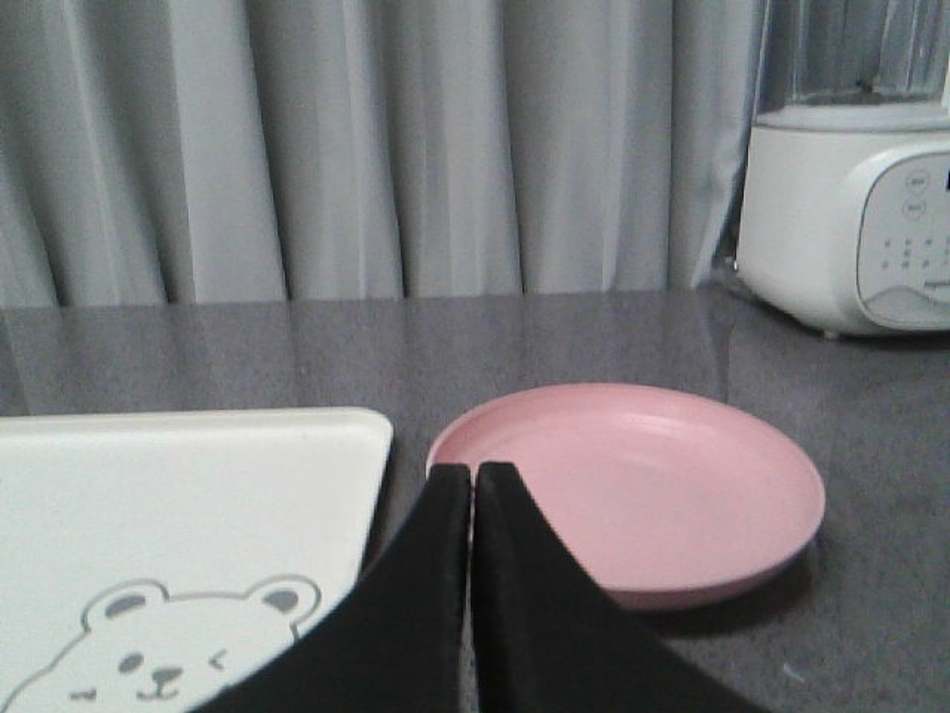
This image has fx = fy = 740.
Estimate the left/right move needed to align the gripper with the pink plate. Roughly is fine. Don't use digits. right eleven centimetres
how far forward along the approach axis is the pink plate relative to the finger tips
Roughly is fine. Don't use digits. twenty-three centimetres
